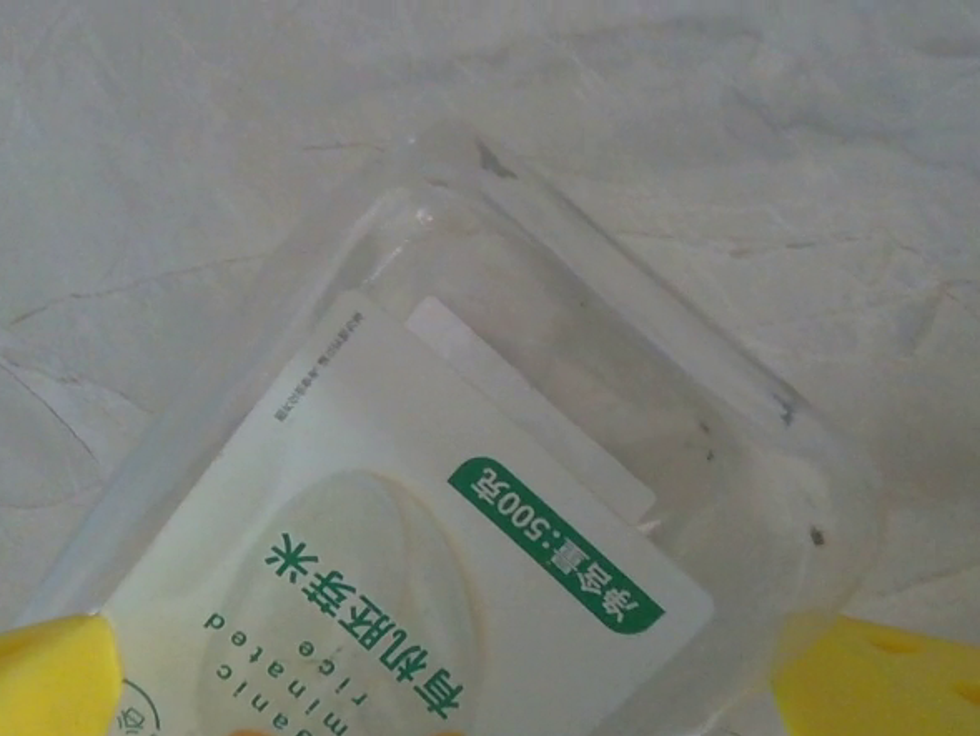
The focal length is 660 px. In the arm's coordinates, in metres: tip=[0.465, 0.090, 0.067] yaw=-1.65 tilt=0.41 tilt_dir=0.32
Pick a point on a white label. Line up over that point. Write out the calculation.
White label: pixel (415, 583)
Going straight down, the gripper lands at: (443, 649)
Offset right in the image ≈ -0.004 m
Offset up in the image ≈ 0.011 m
Image right, in the arm's axes = (cos(yaw), sin(yaw)) = (cos(-1.65), sin(-1.65)) = (-0.079, -0.997)
Image up, in the arm's axes = (-sin(yaw), cos(yaw)) = (0.997, -0.079)
Move = offset right × image right + offset up × image up = -0.004 × (-0.079, -0.997) + 0.011 × (0.997, -0.079) = (0.011, 0.003) m
Goal = tip + move = (0.465, 0.090) + (0.011, 0.003) = (0.476, 0.093) m
Distance to move = √(0.011² + 0.003²) = 0.011 m
Lined up already (within 0.02 m)? 0.011 < 0.02, so yes
